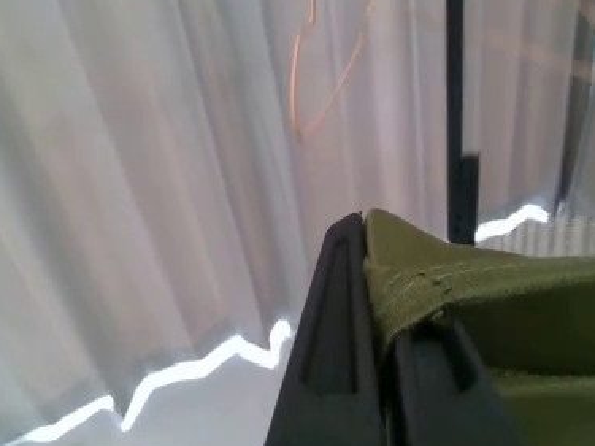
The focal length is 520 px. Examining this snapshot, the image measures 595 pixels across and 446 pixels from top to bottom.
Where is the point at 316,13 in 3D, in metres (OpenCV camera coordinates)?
(0.046, -0.479, 1.209)

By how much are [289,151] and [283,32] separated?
0.901 feet

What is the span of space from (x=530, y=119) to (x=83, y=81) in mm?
1313

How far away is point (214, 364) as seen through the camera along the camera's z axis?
1.456 metres

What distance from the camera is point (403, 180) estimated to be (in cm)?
152.5

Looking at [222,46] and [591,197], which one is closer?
[222,46]

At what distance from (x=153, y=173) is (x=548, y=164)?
1294mm

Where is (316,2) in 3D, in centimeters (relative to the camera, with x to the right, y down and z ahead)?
(4.6, -49.9, 119.6)

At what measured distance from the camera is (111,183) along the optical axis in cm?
116.1

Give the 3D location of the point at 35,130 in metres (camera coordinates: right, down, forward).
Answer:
(-0.515, -0.181, 1.056)

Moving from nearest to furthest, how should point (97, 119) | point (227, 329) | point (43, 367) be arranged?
point (97, 119) → point (43, 367) → point (227, 329)

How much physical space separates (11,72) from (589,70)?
1480mm

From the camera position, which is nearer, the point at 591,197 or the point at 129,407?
the point at 129,407

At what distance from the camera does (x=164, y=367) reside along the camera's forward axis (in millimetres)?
1420

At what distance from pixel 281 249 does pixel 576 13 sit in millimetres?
1107

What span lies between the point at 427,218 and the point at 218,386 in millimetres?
790

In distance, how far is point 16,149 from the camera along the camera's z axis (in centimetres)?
104.6

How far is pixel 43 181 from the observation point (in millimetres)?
1095

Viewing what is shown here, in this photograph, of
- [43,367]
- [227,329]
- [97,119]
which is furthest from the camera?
[227,329]

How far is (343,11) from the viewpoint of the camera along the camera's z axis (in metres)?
1.235

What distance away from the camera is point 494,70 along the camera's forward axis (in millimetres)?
1491

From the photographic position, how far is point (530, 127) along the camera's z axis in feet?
5.455

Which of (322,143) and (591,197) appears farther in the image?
(591,197)
